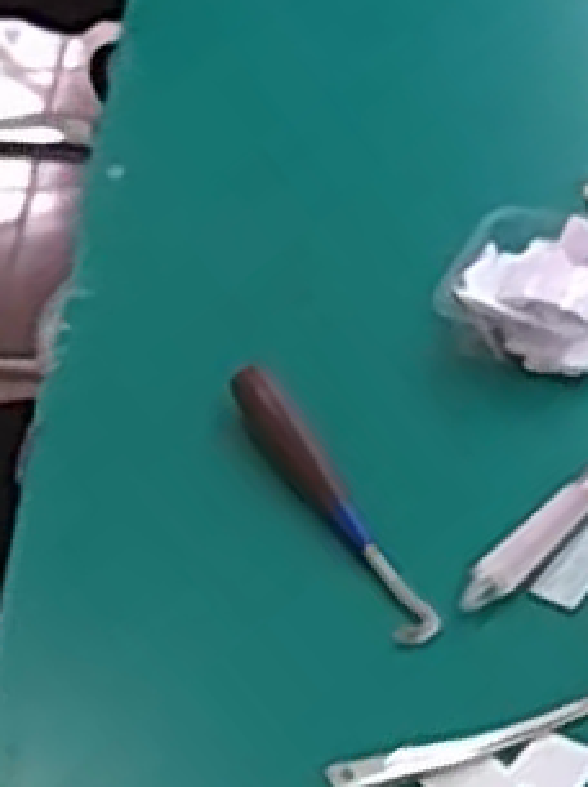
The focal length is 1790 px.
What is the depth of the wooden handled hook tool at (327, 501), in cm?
57.3
